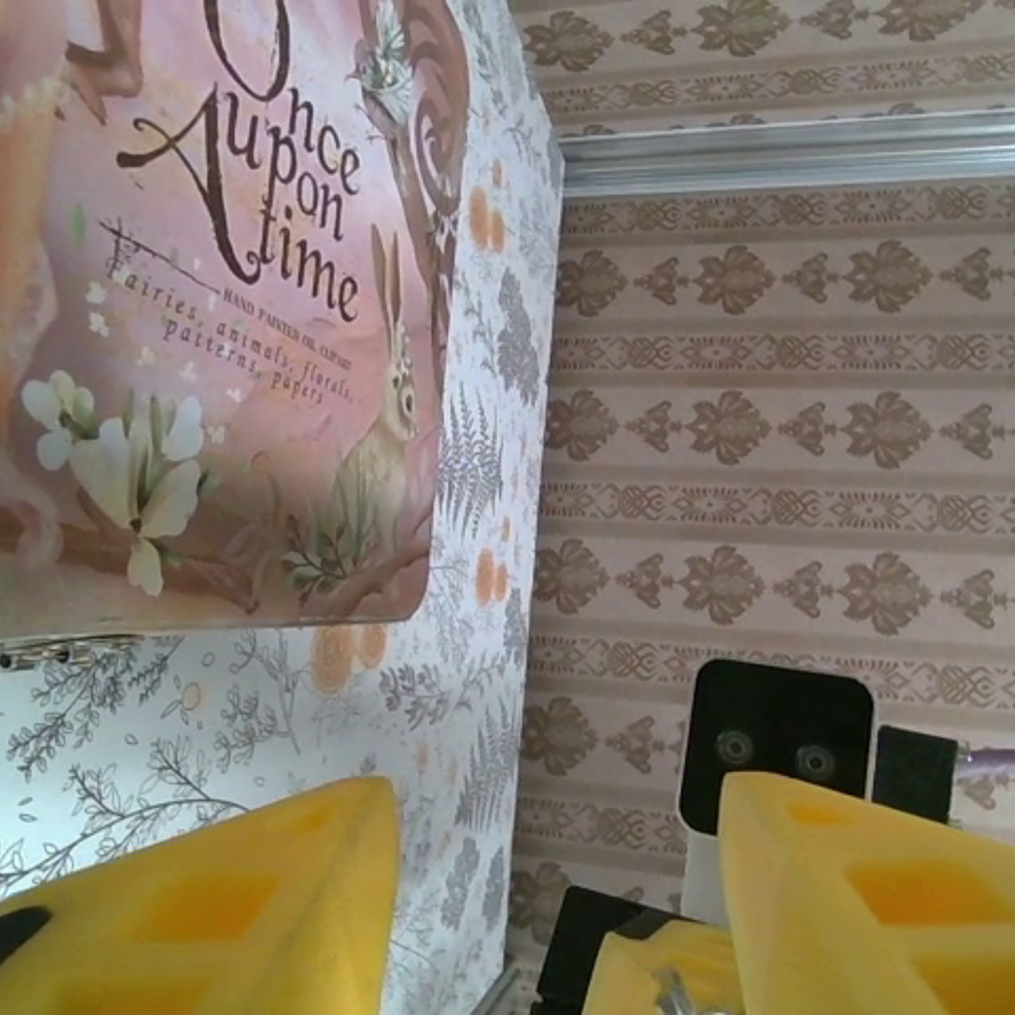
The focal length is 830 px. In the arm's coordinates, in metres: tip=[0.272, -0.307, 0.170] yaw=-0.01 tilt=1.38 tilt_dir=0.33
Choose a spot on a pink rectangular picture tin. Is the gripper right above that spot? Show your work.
Pink rectangular picture tin: pixel (159, 237)
Where the gripper would land: (44, 762)
Gap right in the image ≈ 0.027 m
Gap up in the image ≈ 0.073 m
Image right, in the arm's axes = (cos(yaw), sin(yaw)) = (cos(-0.01), sin(-0.01)) = (1.000, -0.010)
Image up, in the arm's axes = (-sin(yaw), cos(yaw)) = (0.010, 1.000)
Move = gap right × image right + gap up × image up = 0.027 × (1.000, -0.010) + 0.073 × (0.010, 1.000) = (0.028, 0.073) m
Target = tip + move = (0.272, -0.307) + (0.028, 0.073) = (0.300, -0.234) m
Length of the move = √(0.028² + 0.073²) = 0.078 m
Lined up (within 0.02 m)? 0.078 ≥ 0.02, so no
